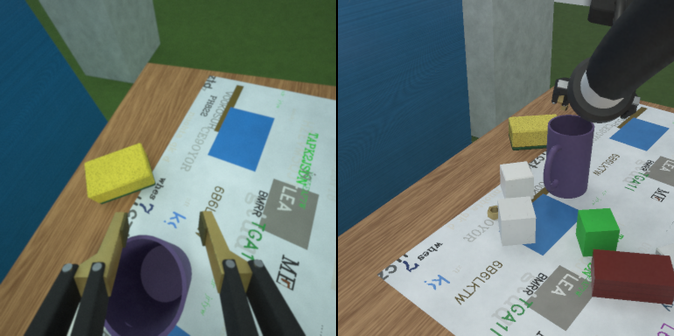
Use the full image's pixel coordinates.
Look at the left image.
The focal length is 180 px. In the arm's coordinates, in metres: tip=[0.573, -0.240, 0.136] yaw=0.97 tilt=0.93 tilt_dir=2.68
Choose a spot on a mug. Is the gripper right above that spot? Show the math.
Mug: at (148, 288)
Going straight down, the gripper lands at: (178, 234)
Error right in the picture: about -0.039 m
Error up in the picture: about -0.060 m
Picture right, in the arm's axes = (cos(yaw), sin(yaw)) = (cos(0.97), sin(0.97)) = (0.565, 0.825)
Picture up, in the arm's axes = (-sin(yaw), cos(yaw)) = (-0.825, 0.565)
Move = error right * picture right + error up * picture up = -0.039 * (0.565, 0.825) + (-0.060) * (-0.825, 0.565) = (0.027, -0.066) m
New position = tip + move = (0.573, -0.240) + (0.027, -0.066) = (0.600, -0.306) m
Distance to move = sqrt(0.027^2 + (-0.066)^2) = 0.071 m
Lined up (within 0.02 m)? 0.071 >= 0.02, so no
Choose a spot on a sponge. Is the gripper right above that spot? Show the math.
Sponge: at (118, 174)
Going straight down, the gripper lands at: (178, 234)
Error right in the picture: about -0.078 m
Error up in the picture: about 0.080 m
Picture right, in the arm's axes = (cos(yaw), sin(yaw)) = (cos(0.97), sin(0.97)) = (0.565, 0.825)
Picture up, in the arm's axes = (-sin(yaw), cos(yaw)) = (-0.825, 0.565)
Move = error right * picture right + error up * picture up = -0.078 * (0.565, 0.825) + 0.080 * (-0.825, 0.565) = (-0.110, -0.019) m
New position = tip + move = (0.573, -0.240) + (-0.110, -0.019) = (0.463, -0.259) m
Distance to move = sqrt((-0.110)^2 + (-0.019)^2) = 0.112 m
Lined up (within 0.02 m)? 0.112 >= 0.02, so no
